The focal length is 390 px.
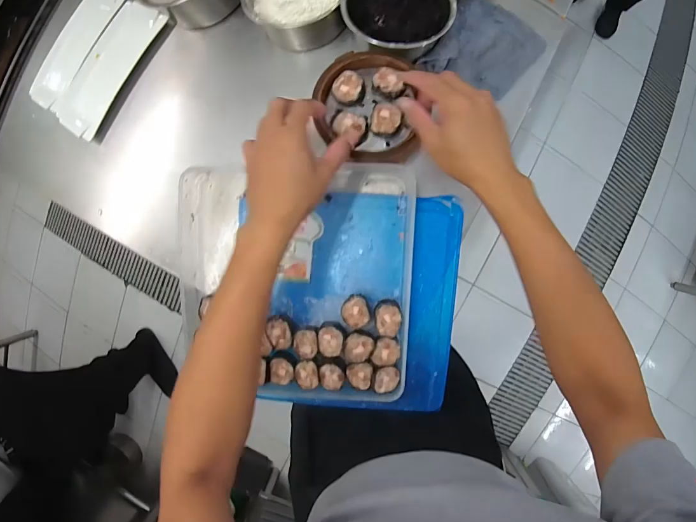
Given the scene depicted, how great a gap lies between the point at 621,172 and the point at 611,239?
0.282 metres

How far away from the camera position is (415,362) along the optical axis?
0.520 m

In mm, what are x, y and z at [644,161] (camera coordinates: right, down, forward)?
(1216, -450, 1251)

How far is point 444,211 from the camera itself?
49.5 cm

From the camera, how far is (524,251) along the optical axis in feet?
1.091

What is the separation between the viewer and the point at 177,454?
278mm

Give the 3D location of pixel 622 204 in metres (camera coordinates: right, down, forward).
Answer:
(1.072, -0.248, 1.257)

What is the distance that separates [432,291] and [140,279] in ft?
4.138

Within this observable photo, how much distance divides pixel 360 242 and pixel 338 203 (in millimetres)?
57

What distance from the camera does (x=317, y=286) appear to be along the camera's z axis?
51.4 centimetres

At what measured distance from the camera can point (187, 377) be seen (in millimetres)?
311

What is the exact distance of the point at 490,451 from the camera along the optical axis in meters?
0.487

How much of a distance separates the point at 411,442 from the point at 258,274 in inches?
14.10

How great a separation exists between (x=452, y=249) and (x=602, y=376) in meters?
0.264

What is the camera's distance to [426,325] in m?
0.511

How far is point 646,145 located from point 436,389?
58.40 inches

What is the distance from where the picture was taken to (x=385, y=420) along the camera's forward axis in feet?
1.894

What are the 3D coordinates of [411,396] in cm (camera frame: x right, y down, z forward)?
(8.8, 19.1, 52.5)
